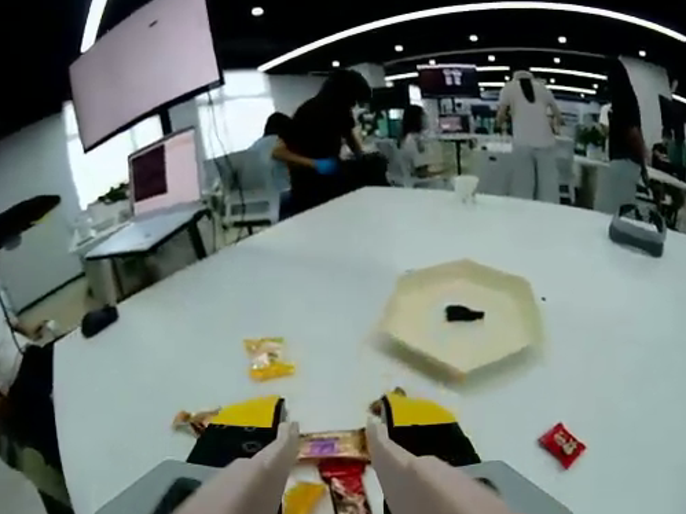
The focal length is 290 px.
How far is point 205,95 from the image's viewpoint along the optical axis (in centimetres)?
410.6

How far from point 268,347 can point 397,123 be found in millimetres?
3818

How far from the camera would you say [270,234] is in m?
0.776

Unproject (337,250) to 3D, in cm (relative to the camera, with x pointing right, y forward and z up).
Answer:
(-1.1, 60.7, 1.3)

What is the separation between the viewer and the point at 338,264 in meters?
0.547

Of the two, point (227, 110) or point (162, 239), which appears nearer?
point (162, 239)

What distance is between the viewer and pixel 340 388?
28.1 cm

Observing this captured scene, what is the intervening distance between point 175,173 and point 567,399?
0.967 metres

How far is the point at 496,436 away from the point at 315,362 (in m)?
0.215

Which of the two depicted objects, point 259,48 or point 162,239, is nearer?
point 162,239

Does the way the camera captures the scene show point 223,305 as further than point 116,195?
No

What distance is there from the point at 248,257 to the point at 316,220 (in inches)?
10.06

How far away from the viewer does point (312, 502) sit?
159 mm

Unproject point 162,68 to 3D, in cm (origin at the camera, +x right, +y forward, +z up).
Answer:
(-45.3, 52.0, 48.8)

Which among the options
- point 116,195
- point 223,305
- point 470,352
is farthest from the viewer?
point 116,195

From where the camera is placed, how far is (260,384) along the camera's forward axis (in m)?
0.296

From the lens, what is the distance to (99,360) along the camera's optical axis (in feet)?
1.097

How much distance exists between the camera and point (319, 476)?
0.621ft

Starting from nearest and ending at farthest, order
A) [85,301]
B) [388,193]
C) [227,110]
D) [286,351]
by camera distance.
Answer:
[286,351]
[388,193]
[85,301]
[227,110]

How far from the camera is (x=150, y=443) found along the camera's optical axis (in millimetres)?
212

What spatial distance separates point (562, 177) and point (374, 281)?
7.833ft

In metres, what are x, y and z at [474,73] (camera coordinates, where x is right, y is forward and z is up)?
(1.299, 2.216, 1.791)

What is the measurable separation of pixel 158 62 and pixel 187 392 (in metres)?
0.759
